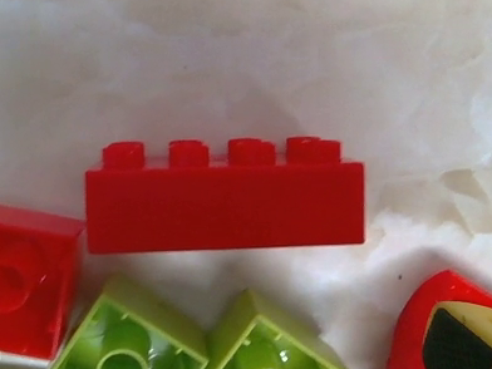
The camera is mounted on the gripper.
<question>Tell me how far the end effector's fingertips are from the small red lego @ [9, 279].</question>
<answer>5.2 cm.</answer>
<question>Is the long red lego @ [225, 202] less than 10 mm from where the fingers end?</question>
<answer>No.</answer>
